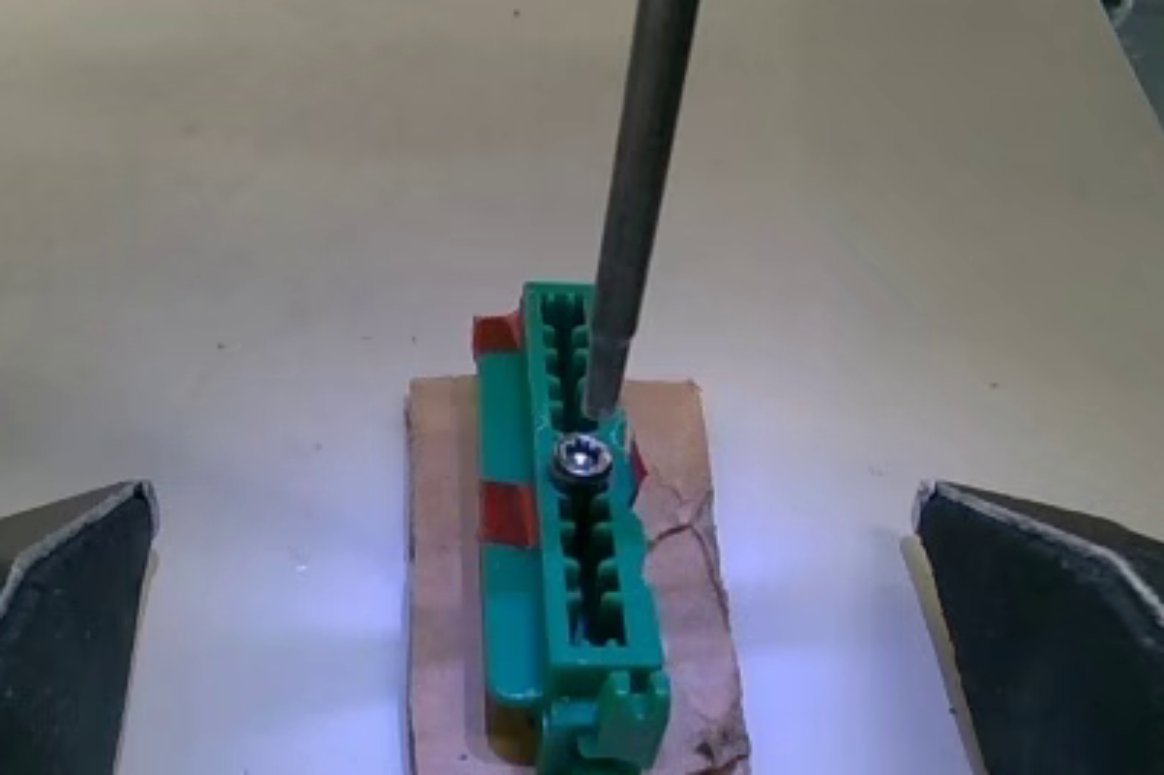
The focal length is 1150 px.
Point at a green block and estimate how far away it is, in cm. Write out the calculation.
Position in the image: (570, 611)
Endpoints: (479, 559), (643, 533)
Size in pixels = √((643 - 479)² + (559 - 533)²) = 166 px
Real size ≈ 1.4 cm
Depth = focal length × real size / size in pixels = 1150 × 1.4 / 166 = 9.7 cm
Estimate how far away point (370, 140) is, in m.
0.151
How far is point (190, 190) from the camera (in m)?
0.144
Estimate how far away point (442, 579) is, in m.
0.103
